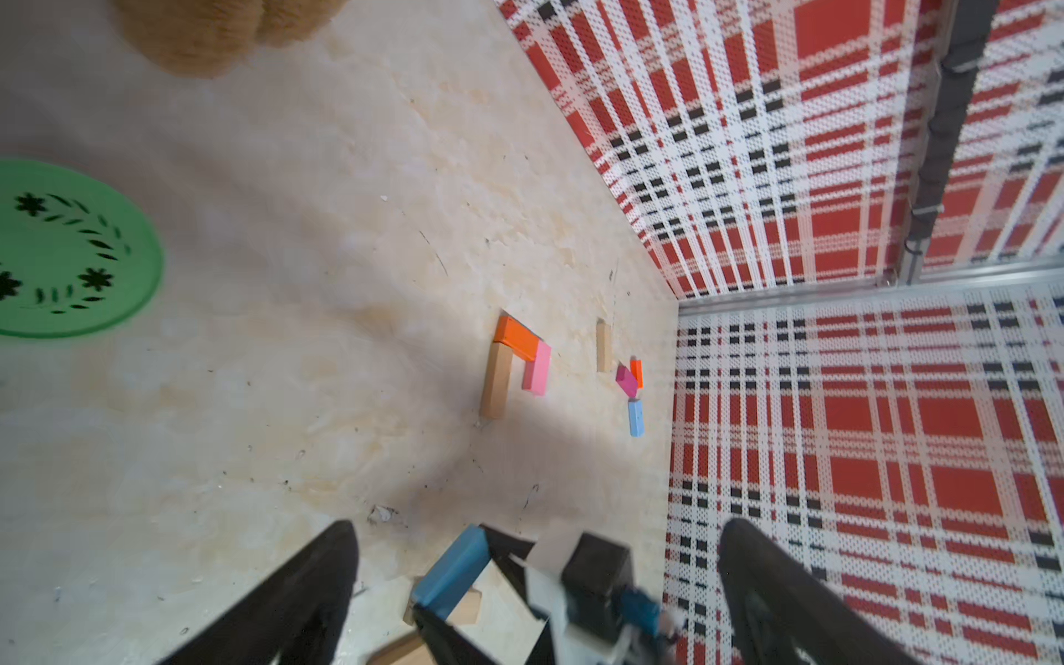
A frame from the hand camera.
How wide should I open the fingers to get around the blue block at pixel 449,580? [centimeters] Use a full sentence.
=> A gripper closing on the blue block at pixel 449,580 needs an opening of about 2.8 cm.
